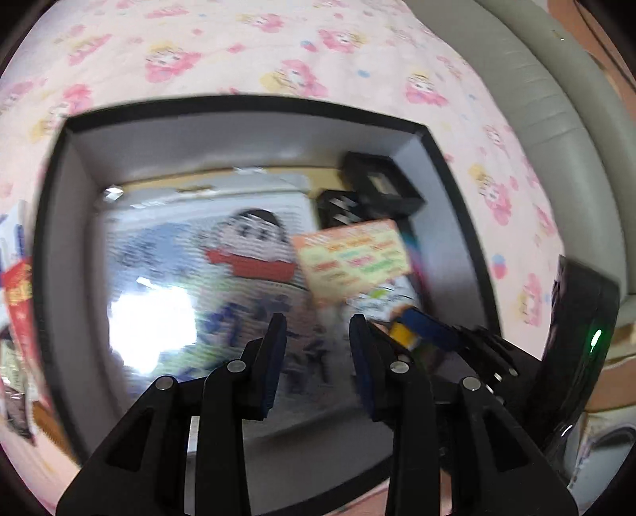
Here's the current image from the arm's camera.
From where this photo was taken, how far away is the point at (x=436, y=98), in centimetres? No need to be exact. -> It's 36 cm away.
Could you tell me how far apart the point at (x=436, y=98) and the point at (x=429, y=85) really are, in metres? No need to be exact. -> Close to 0.04 m.
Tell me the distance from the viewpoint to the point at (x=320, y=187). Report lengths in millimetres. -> Depth: 236 mm.
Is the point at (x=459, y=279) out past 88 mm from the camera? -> Yes
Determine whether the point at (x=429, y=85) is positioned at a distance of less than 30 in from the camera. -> Yes
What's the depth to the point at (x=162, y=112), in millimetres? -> Close to 115 mm.
